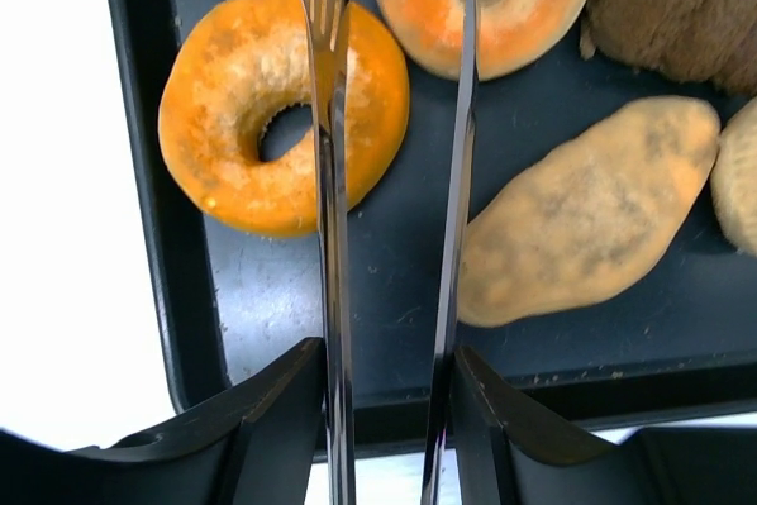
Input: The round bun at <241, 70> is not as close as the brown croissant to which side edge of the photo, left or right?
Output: right
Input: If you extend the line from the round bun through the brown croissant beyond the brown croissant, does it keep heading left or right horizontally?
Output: right
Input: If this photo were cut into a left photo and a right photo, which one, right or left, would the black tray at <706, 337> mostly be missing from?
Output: left
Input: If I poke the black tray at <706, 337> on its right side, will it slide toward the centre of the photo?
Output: yes
